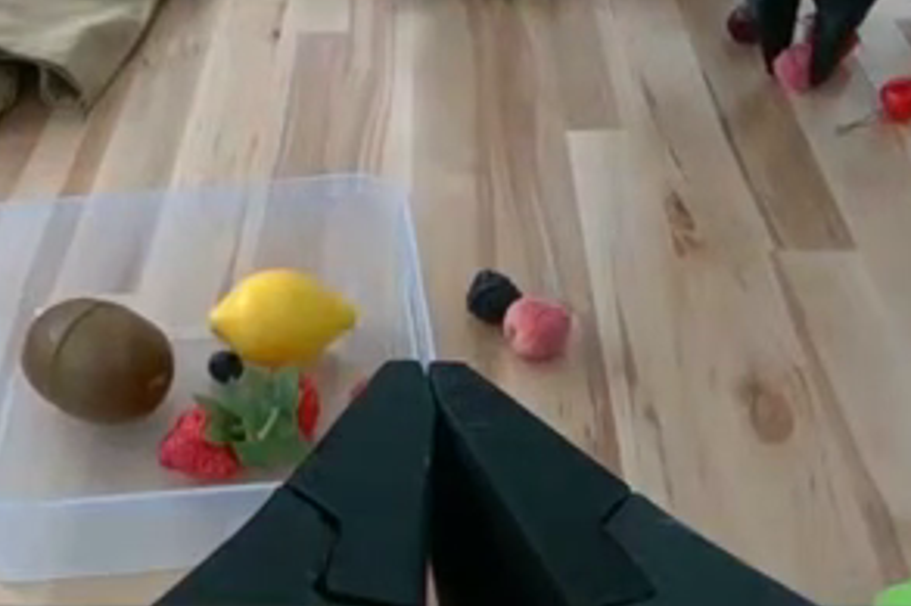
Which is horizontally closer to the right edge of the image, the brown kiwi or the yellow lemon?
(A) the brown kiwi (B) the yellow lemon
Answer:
(B) the yellow lemon
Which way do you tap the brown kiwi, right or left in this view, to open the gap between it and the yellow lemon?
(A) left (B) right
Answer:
(A) left
